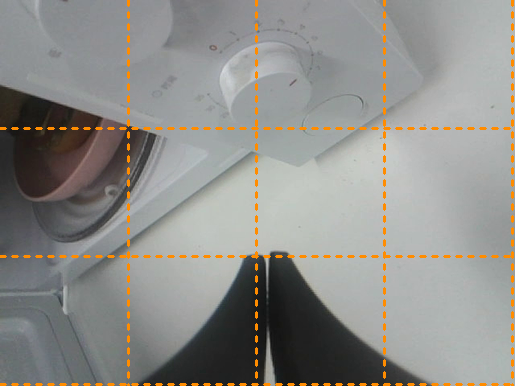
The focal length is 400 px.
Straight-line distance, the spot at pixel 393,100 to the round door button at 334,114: 4 cm.
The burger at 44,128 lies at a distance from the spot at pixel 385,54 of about 32 cm.
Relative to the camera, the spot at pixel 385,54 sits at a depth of 19 cm.
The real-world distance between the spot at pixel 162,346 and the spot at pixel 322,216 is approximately 17 cm.
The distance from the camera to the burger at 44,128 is 37 cm.
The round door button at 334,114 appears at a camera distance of 22 cm.
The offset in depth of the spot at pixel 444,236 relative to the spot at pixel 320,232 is -4 cm.
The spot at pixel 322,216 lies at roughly 26 cm from the camera.
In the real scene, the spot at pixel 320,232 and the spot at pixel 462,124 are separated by 10 cm, point to point.
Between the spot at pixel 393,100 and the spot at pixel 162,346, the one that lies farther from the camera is the spot at pixel 162,346.
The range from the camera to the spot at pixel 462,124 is 22 cm.
